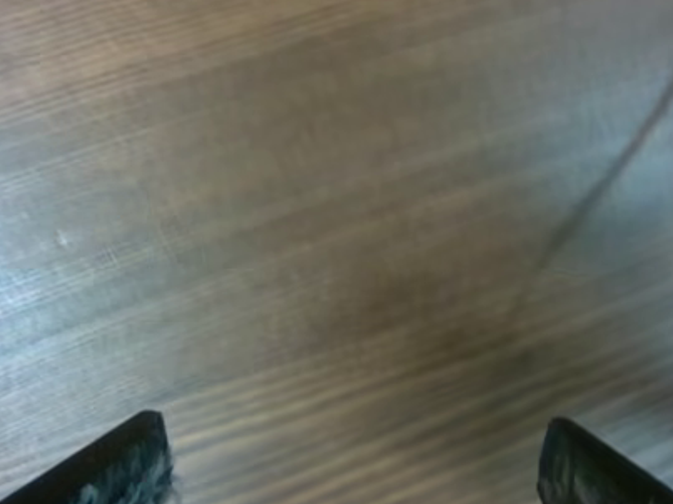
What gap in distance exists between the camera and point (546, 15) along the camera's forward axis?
0.234 m

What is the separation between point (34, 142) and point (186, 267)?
73mm

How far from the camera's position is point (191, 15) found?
216 mm

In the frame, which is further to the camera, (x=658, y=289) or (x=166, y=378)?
(x=658, y=289)

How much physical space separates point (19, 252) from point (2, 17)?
0.089m

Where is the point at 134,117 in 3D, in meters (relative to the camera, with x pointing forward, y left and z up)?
(0.214, 0.078, 0.052)

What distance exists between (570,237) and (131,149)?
0.188 m

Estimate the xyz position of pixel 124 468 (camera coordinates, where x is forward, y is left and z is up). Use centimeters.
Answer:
(8.2, 3.1, -3.2)

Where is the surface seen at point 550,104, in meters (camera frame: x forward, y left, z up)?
(0.234, -0.095, 0.065)

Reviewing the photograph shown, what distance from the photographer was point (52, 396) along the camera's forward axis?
0.694ft

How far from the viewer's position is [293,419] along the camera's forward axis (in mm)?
223

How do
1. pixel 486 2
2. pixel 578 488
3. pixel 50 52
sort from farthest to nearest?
pixel 486 2
pixel 50 52
pixel 578 488

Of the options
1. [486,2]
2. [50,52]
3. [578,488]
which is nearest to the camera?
[578,488]

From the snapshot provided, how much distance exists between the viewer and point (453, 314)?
0.230 metres

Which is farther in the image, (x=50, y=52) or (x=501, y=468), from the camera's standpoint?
(x=501, y=468)

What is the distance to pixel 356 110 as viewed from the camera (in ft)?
0.735

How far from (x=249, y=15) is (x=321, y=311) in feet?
0.403

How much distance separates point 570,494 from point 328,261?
0.149 metres

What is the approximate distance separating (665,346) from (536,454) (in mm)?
79

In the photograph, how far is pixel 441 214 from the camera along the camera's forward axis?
0.229 meters

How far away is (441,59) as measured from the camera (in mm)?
228

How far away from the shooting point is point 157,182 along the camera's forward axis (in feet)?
0.706
